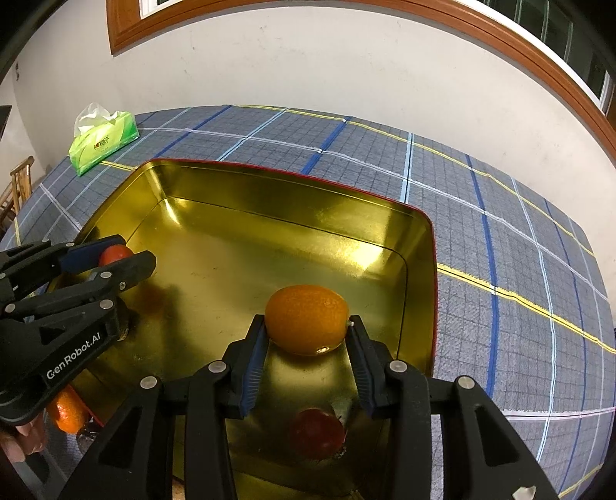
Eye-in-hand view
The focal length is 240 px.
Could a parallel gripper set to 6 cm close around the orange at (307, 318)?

yes

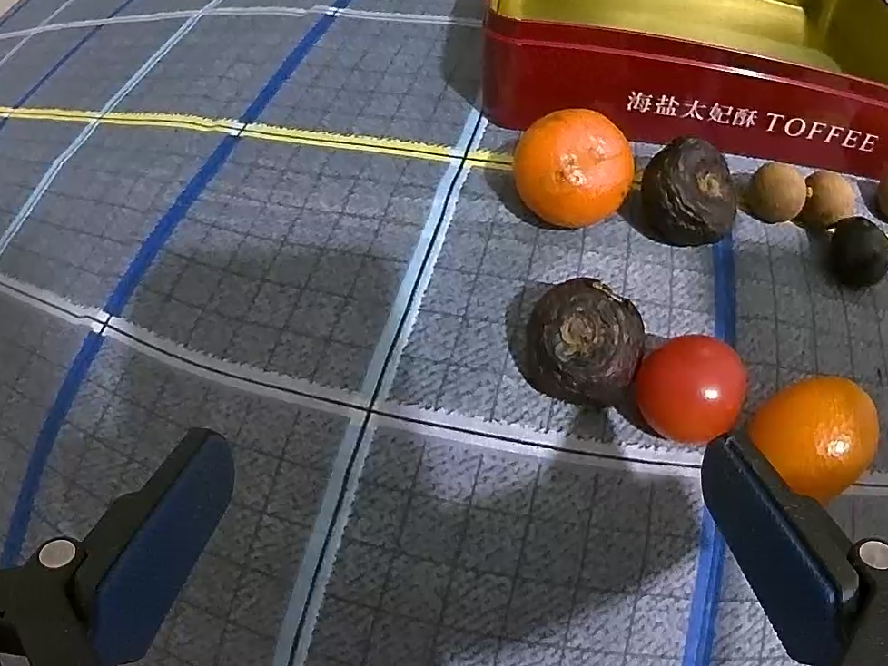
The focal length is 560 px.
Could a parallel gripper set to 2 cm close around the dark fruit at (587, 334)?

no

